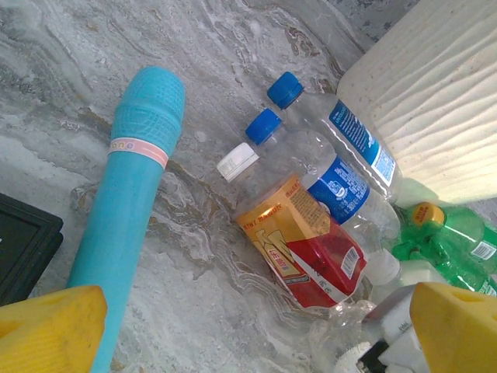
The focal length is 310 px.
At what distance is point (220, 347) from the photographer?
0.683 feet

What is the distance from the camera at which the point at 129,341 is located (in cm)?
18.3

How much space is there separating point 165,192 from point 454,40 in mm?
264

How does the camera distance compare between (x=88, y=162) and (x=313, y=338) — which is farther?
(x=313, y=338)

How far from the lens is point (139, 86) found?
0.20 m

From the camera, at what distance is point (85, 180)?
201 millimetres

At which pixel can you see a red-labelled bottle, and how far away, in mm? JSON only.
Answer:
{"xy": [307, 241], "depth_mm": 206}

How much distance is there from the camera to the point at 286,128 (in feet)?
0.85

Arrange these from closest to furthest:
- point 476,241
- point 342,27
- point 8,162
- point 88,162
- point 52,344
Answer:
point 52,344
point 8,162
point 88,162
point 476,241
point 342,27

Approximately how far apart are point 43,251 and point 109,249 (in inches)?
1.25

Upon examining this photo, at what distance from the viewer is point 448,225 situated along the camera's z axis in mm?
335

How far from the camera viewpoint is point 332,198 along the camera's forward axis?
0.24m

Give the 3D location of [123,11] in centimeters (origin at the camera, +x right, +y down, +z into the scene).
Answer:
(-11.1, -15.2, 26.2)

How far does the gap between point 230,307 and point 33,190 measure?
0.15 meters

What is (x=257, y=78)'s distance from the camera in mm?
319

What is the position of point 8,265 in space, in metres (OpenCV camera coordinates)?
(-0.108, 0.035, 0.133)

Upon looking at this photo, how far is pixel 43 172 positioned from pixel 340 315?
0.25 m

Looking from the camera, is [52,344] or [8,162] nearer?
[52,344]
